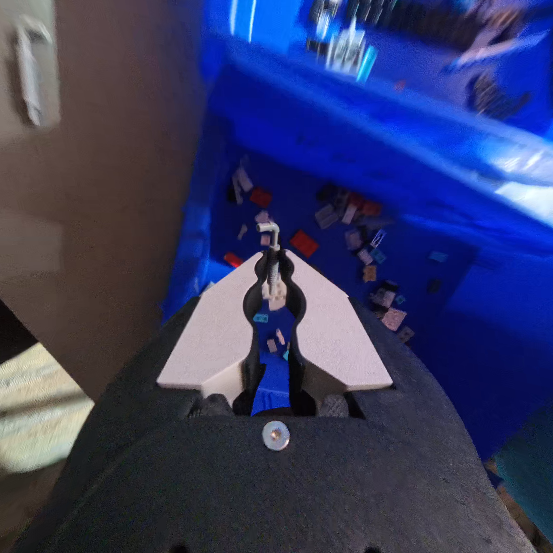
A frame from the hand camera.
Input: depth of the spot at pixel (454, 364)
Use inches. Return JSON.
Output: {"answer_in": 9.5}
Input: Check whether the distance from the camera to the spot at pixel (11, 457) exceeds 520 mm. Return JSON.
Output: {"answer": true}
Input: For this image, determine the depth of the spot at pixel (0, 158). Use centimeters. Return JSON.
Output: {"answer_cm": 16.9}
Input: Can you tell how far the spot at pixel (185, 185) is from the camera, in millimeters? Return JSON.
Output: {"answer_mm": 190}
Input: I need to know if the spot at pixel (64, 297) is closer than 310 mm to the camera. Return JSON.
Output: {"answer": true}
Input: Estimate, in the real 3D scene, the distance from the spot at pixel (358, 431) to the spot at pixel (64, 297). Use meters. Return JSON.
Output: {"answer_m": 0.267}
